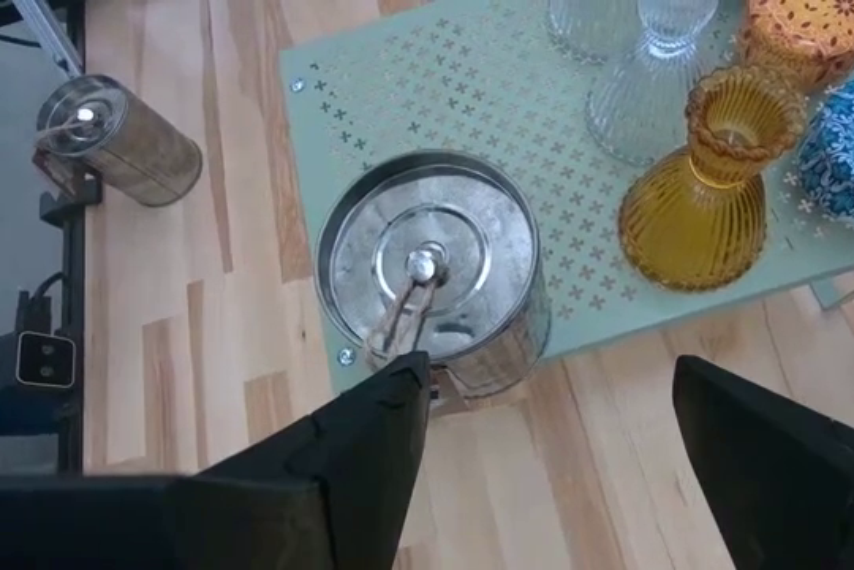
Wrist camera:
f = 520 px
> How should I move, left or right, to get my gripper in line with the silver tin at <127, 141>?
Left.
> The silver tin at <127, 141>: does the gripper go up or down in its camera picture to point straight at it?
Up.
